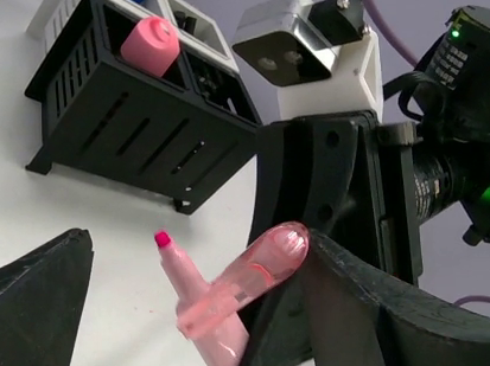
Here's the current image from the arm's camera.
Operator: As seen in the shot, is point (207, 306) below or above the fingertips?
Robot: below
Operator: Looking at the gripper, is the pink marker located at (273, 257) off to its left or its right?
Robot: right
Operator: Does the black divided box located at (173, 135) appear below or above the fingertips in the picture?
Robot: above
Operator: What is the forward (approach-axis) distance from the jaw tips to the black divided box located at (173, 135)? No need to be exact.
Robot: 22 cm
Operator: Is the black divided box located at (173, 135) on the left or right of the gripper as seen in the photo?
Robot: left
